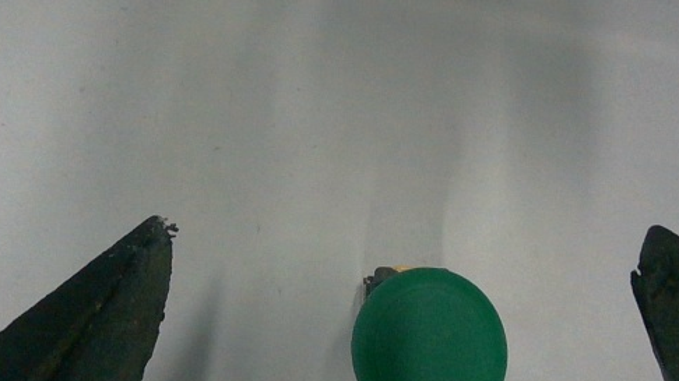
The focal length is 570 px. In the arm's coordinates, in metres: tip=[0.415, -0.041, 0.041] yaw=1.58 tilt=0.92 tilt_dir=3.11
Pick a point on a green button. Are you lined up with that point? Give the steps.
Green button: pixel (429, 349)
Where the gripper would land, going straight down: (380, 273)
Gap right in the picture: about 0.012 m
Gap up in the picture: about -0.018 m
Picture right, in the arm's axes = (cos(yaw), sin(yaw)) = (cos(1.58), sin(1.58)) = (-0.009, 1.000)
Picture up, in the arm's axes = (-sin(yaw), cos(yaw)) = (-1.000, -0.009)
Move = gap right * picture right + gap up * picture up = 0.012 * (-0.009, 1.000) + (-0.018) * (-1.000, -0.009) = (0.018, 0.012) m
Target = tip + move = (0.415, -0.041) + (0.018, 0.012) = (0.433, -0.029) m
Distance to move = sqrt(0.018^2 + 0.012^2) = 0.022 m
Lined up (within 0.02 m)? 0.022 >= 0.02, so no
